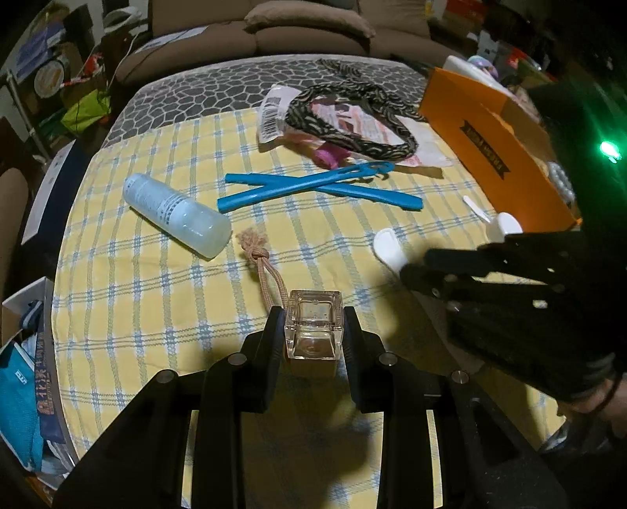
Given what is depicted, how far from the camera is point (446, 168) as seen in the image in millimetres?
266

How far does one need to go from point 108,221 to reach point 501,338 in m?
0.31

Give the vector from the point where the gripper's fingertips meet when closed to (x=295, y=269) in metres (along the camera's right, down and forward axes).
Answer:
(-0.012, -0.023, 0.051)

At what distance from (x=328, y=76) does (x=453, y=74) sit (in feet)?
0.76

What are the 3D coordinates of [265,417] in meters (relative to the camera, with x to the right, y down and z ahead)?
(-0.030, 0.107, 0.131)

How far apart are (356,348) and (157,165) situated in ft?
0.89

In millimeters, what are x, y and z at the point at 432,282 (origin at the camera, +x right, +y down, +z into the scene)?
(68, 16, 124)

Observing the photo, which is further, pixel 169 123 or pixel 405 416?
pixel 169 123

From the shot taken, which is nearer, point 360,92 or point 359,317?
point 359,317

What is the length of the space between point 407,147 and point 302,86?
22.3 cm

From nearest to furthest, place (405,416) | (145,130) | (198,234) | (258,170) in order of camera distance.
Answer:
1. (405,416)
2. (198,234)
3. (258,170)
4. (145,130)

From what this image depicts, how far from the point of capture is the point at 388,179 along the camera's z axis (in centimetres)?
24.0

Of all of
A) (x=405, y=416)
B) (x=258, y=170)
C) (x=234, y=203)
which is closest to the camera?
(x=405, y=416)

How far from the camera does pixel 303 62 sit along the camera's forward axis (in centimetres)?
40.6

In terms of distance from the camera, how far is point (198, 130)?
0.843ft

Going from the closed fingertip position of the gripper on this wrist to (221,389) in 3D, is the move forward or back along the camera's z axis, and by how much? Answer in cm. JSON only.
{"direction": "back", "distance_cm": 6.7}

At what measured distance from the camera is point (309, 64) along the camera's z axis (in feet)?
1.32

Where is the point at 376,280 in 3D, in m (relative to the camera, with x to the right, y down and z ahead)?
(0.050, 0.021, 0.183)

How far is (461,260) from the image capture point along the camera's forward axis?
0.12 m

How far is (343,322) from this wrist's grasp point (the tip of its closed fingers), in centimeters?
2.5

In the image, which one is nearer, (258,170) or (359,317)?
(359,317)

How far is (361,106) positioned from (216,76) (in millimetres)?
292

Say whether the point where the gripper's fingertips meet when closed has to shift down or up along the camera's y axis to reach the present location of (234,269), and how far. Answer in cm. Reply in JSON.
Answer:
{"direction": "up", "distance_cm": 2.3}

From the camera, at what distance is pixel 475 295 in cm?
9.4

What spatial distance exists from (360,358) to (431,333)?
4.27 inches

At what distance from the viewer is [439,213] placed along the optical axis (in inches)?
8.91

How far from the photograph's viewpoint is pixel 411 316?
17.1 centimetres
